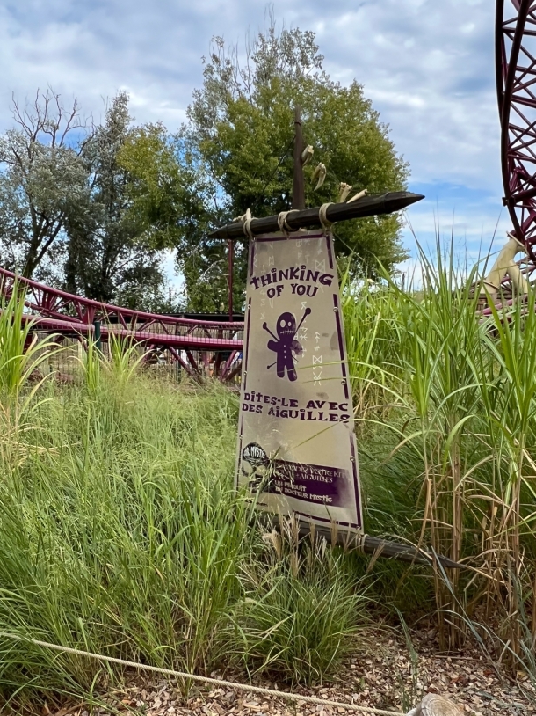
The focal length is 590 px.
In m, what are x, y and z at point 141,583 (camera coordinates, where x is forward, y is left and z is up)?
(1.84, 0.41, -0.72)

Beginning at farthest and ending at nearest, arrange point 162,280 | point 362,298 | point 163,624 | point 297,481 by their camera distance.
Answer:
point 162,280 > point 362,298 > point 297,481 > point 163,624

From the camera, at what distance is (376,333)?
3.41 meters

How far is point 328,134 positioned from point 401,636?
18.1m

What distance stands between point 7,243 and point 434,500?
77.5 feet

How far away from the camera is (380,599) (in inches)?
89.9

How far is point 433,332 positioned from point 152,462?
1259 mm

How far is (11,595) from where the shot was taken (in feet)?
5.84

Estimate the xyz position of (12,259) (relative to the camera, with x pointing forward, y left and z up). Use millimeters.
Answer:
(22764, 9873, 3774)

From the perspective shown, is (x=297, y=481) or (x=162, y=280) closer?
(x=297, y=481)

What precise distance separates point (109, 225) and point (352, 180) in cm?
977

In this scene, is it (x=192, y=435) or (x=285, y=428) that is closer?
(x=285, y=428)

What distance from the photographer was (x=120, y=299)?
23258mm

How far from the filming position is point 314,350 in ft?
7.29

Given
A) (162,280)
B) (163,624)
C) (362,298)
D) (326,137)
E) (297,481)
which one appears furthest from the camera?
(162,280)

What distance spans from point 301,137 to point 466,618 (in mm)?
1935

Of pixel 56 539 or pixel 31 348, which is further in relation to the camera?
pixel 31 348

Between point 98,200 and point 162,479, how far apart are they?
23.1 m

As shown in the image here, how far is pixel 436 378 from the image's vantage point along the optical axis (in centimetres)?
208

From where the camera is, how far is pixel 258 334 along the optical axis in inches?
95.5

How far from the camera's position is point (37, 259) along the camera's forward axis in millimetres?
23098

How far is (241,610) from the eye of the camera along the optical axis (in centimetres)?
189

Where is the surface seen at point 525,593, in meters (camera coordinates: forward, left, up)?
(1.93, -0.85, -0.78)
